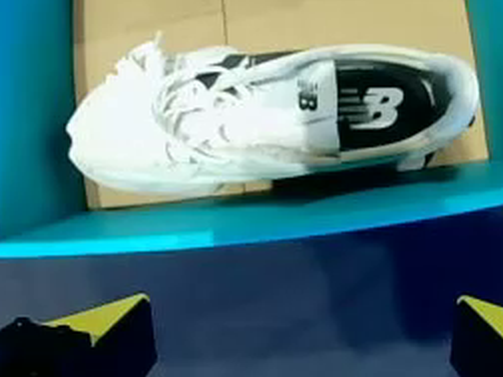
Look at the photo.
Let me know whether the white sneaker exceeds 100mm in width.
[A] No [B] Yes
[A]

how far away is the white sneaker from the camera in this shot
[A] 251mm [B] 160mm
[A]

